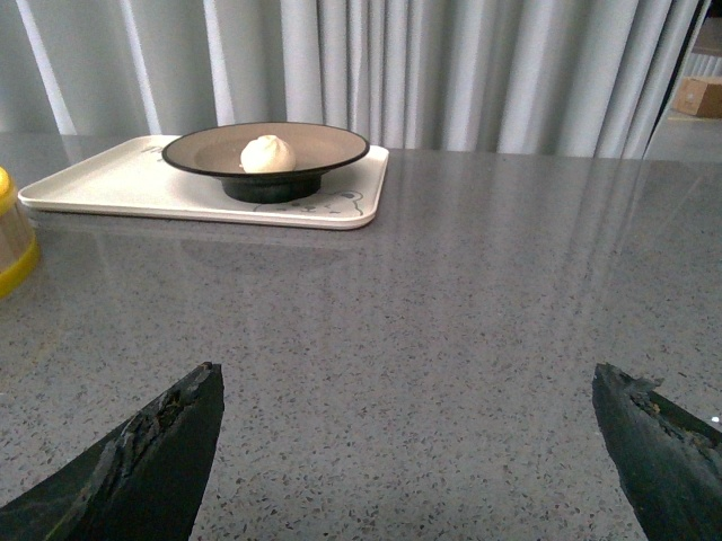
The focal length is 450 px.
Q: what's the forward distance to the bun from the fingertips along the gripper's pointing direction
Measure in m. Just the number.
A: 0.391
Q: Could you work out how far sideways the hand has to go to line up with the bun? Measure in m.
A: 0.106 left
